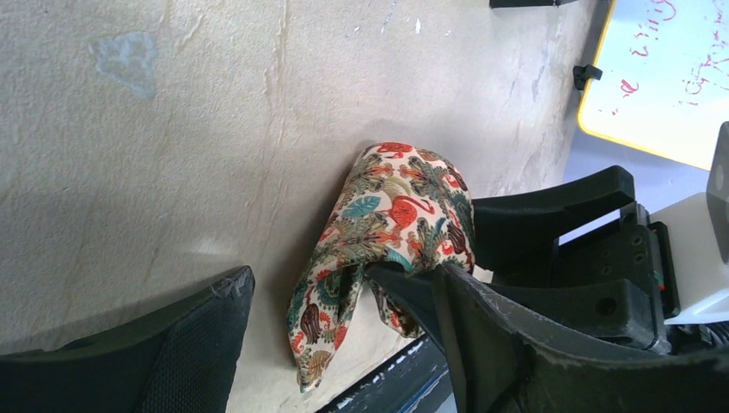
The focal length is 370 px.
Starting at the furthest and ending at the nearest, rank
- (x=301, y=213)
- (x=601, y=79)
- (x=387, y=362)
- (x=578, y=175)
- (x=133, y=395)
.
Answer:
(x=578, y=175) → (x=601, y=79) → (x=387, y=362) → (x=301, y=213) → (x=133, y=395)

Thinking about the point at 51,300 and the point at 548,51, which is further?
the point at 548,51

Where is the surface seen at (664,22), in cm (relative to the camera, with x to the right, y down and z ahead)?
(44.8, -28.5, 55.6)

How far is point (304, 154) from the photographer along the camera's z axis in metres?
0.161

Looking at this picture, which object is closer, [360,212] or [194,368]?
[194,368]

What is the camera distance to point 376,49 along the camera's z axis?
0.181 metres

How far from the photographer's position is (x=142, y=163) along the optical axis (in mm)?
109

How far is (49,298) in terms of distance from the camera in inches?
3.91

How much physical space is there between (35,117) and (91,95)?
0.043ft

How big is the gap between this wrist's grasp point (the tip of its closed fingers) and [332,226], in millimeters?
23

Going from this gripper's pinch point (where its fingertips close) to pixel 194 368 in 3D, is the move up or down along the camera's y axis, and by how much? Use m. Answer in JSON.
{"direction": "down", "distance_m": 0.017}

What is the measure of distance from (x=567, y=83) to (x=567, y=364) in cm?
59.3

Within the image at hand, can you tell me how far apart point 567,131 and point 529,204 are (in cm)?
53.8

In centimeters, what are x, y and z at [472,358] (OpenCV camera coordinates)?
(3.1, 4.6, 11.3)

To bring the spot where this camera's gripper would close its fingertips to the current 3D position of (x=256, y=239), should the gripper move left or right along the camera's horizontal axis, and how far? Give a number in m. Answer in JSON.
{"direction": "left", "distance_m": 0.039}

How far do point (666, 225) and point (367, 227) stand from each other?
14.0 cm

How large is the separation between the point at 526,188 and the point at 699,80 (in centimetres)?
34.1

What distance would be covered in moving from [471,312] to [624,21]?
0.649 meters

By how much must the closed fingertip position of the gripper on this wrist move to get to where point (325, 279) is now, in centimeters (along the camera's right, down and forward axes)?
(-1.2, 0.6, 1.7)

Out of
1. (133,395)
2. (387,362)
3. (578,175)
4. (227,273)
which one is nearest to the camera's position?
(133,395)

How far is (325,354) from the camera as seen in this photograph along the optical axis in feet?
0.583

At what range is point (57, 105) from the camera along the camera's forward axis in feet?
0.295

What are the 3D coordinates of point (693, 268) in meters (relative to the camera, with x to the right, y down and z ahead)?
(0.135, 0.024, 0.153)

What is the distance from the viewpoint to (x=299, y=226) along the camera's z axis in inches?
6.70

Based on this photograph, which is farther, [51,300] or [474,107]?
[474,107]

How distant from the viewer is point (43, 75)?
87 millimetres

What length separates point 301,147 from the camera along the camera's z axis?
15.8cm
